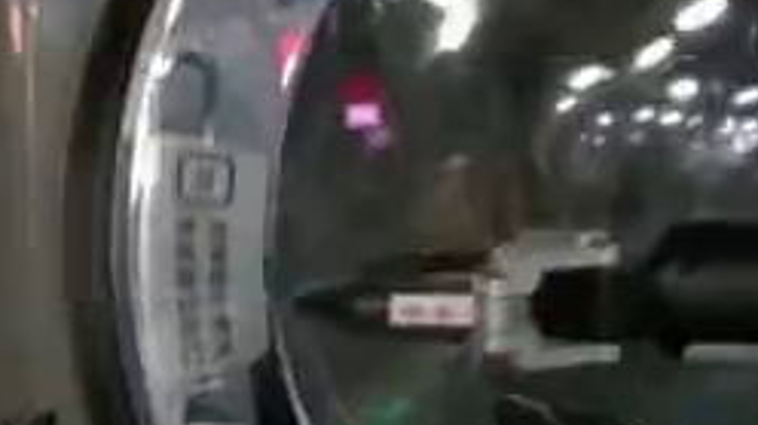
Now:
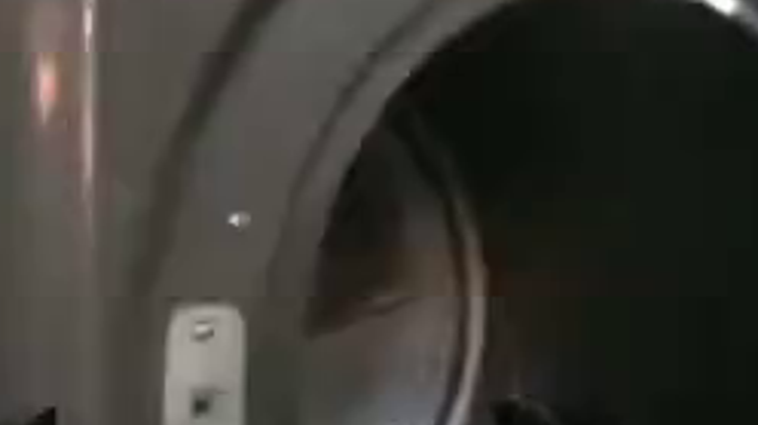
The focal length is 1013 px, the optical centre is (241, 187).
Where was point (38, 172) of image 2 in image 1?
out of view
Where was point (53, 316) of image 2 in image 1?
[6, 164]
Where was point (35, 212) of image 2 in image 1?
out of view
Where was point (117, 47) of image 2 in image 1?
out of view
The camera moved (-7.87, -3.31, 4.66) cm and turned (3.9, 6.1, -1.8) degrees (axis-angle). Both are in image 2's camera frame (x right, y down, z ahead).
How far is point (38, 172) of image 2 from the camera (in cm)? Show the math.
In image 1: out of view, so can't triangulate
Estimated depth ≈ 38.8 cm
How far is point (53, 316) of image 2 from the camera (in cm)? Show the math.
In image 1: (6, 164)
Lens distortion: small
Corrected for the turn = (6, 164) rotated by (-3.9, -6.1, 1.8) degrees = (-111, 224)
Shift in x = -111 - 53 = -164 px
Pixels from centre = -111 - 241 = -352 px
Depth = (focal length × move right - pixels from centre × move ahead) / shift = (1013 × (-7.87) - (-352) × 4.66) / (-164) = (-7972.31 - (-1640.32)) / (-164) = -6331.99 / (-164) = 38.6 cm
